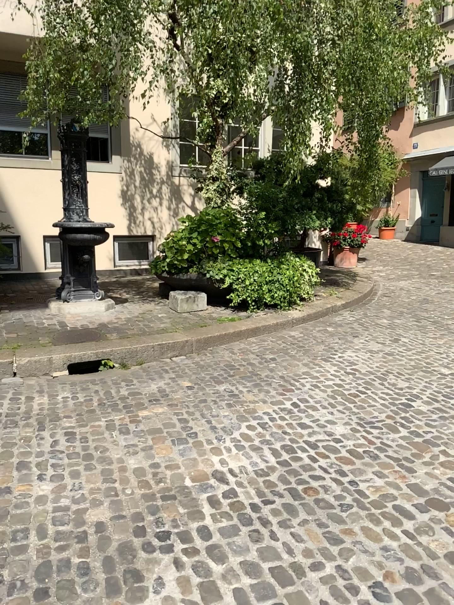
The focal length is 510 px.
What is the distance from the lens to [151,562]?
6.42 ft

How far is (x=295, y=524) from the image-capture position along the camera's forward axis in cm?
221

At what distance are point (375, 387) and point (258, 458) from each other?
1521mm

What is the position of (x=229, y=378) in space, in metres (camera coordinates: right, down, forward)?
(0.01, 0.63, 4.09)

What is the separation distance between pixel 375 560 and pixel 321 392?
1.82 metres

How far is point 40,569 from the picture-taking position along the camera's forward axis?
1.89m

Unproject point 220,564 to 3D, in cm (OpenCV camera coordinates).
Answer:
(-3, 102, 196)

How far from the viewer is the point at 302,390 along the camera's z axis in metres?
3.83

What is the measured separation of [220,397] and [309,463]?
3.50ft

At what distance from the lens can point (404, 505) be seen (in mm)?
2363

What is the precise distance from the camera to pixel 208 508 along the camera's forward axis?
7.59ft

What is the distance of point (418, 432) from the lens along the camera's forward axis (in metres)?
3.13

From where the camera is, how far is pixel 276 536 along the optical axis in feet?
6.99

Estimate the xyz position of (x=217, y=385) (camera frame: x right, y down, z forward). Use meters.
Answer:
(-0.08, 0.65, 3.91)

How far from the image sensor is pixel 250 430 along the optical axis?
312cm
